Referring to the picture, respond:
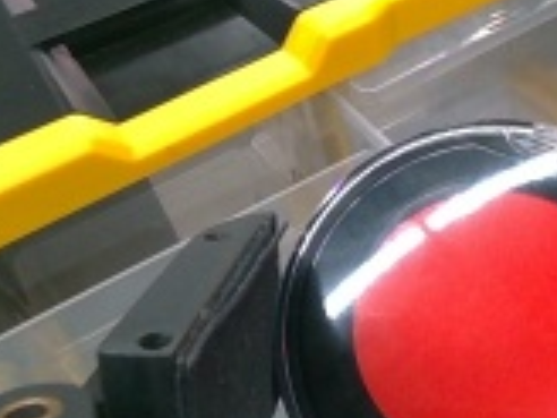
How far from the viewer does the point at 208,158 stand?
23.7 cm

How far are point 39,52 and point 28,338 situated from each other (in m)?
0.095

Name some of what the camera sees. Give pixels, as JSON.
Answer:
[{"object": "disc", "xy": [511, 331]}]

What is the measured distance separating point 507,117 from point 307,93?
10.0 cm

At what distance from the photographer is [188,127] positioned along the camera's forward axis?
0.672ft

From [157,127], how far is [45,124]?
0.089ft

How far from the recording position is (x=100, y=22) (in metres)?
0.248

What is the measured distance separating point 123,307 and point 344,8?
10.1cm

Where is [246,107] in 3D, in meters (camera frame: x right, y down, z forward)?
(-0.008, -0.028, 0.207)

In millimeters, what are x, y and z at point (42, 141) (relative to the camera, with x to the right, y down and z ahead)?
(-57, -17, 198)

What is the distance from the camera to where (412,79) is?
22.7cm

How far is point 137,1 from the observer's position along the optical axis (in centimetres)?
25.1

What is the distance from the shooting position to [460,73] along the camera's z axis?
9.78 inches

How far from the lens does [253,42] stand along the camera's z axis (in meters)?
0.228

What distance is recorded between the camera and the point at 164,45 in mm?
239
